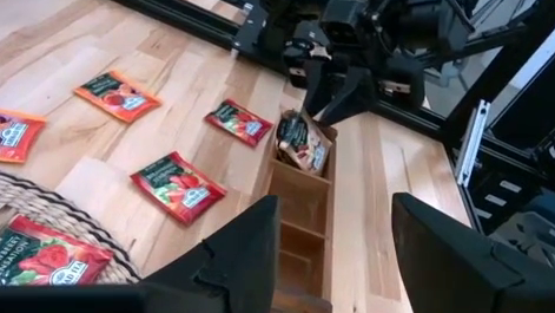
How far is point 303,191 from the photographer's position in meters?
0.417

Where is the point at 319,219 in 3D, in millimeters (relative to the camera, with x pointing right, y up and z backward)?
(45, -66, -403)

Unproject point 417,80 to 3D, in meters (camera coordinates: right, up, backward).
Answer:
(0.152, 0.082, -0.402)

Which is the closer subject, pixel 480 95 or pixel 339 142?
pixel 339 142

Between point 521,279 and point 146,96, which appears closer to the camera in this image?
point 521,279

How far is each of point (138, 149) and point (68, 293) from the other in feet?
1.313

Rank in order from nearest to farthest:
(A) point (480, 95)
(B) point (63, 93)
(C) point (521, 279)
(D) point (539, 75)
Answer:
1. (C) point (521, 279)
2. (B) point (63, 93)
3. (A) point (480, 95)
4. (D) point (539, 75)

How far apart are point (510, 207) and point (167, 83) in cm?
68.0

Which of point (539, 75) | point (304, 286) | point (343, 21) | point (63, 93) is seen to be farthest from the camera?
point (539, 75)

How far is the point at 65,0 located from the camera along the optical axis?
1.868 feet

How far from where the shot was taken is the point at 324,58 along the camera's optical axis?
0.451m

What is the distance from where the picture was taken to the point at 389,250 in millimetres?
444

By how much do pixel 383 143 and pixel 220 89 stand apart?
274 mm

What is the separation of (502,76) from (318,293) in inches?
19.22

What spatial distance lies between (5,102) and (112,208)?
0.164 metres

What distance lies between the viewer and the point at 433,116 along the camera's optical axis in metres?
0.701

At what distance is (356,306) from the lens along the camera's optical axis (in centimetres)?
37.3

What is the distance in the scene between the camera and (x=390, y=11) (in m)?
0.396

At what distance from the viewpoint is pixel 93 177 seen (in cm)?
37.0

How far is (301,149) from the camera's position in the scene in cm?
41.3

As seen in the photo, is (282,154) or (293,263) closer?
(293,263)

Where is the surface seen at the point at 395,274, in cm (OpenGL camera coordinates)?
(13.2, -13.2, -42.1)

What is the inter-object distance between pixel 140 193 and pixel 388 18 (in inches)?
12.24
